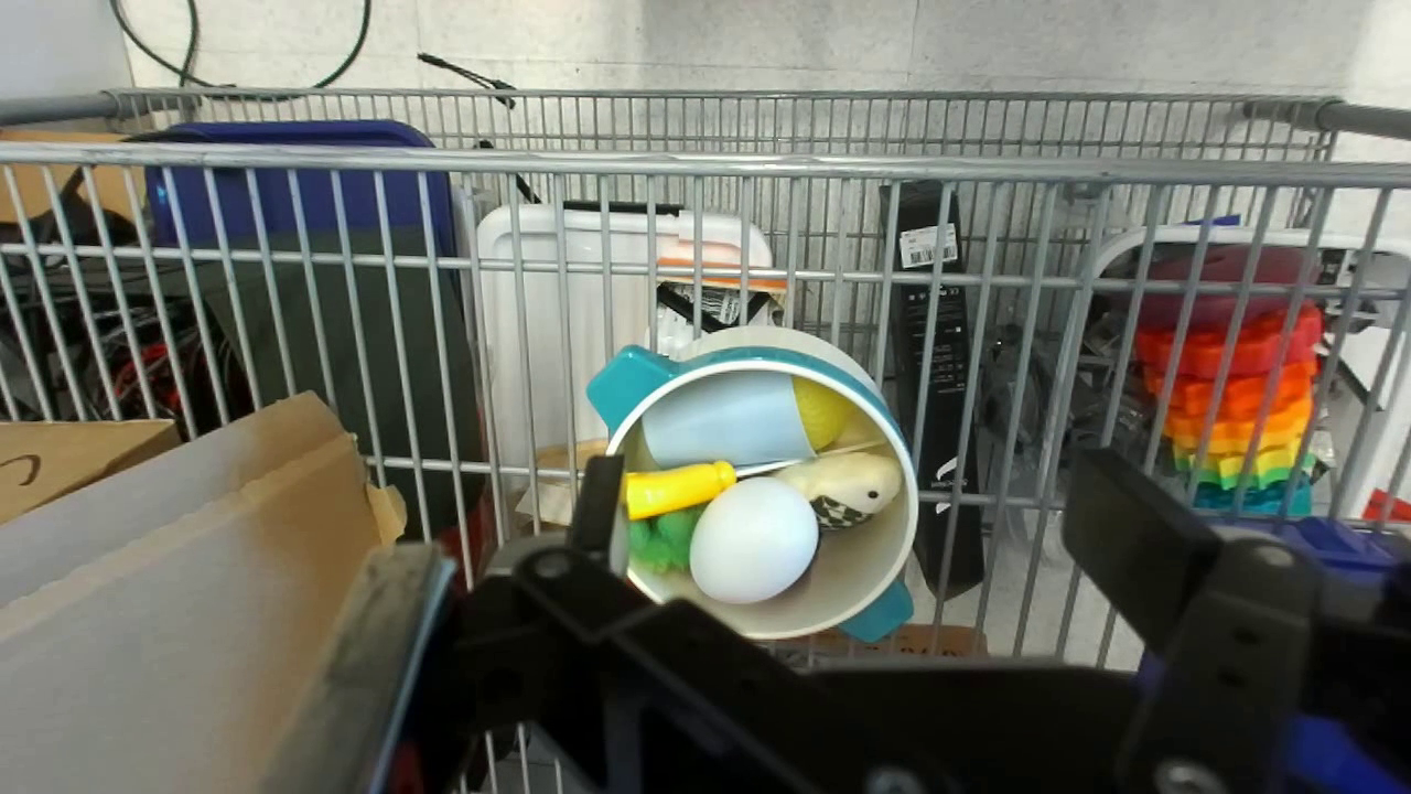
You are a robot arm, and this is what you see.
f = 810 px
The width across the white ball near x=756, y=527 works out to 2.1 in.
